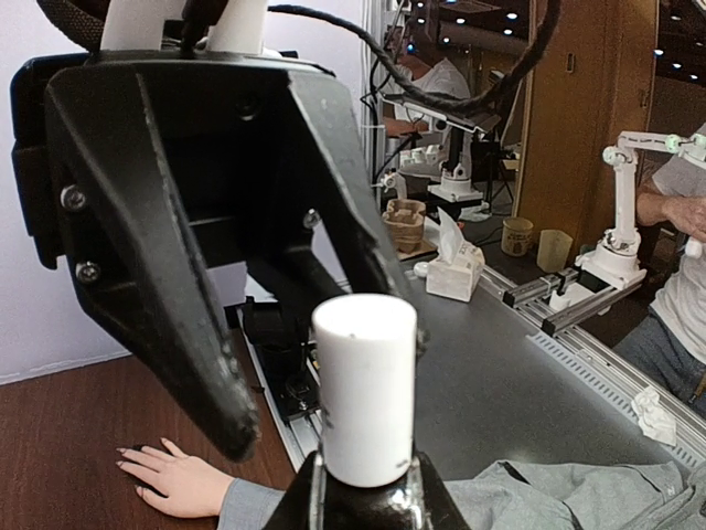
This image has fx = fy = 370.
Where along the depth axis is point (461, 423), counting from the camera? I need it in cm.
47.4 centimeters
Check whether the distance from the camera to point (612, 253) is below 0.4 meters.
No
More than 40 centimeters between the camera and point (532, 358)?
Yes
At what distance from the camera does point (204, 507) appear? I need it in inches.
13.0 inches
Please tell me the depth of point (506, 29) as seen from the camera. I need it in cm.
361.6 centimeters
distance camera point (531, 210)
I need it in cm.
278.7 centimeters
